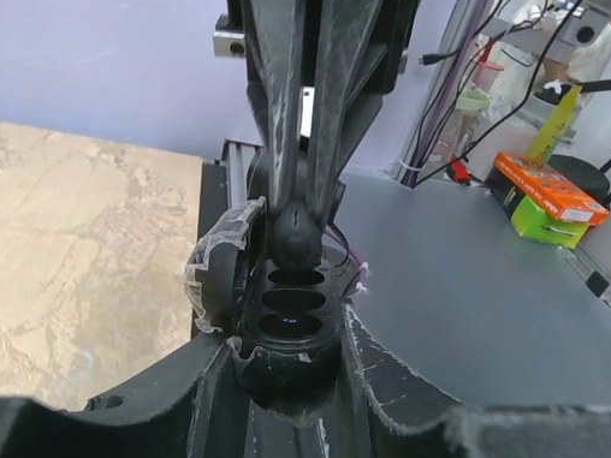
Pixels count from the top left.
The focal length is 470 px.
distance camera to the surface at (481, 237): 69.7 centimeters
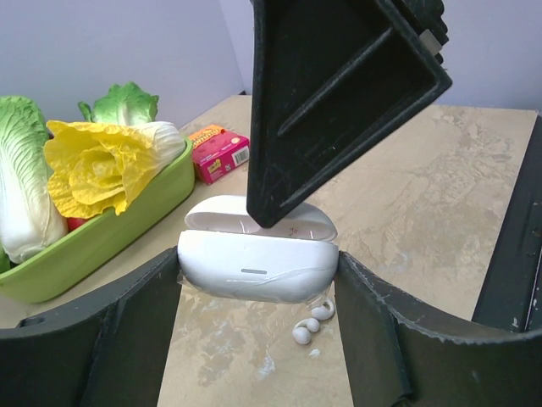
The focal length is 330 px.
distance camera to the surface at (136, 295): 9.7 centimeters
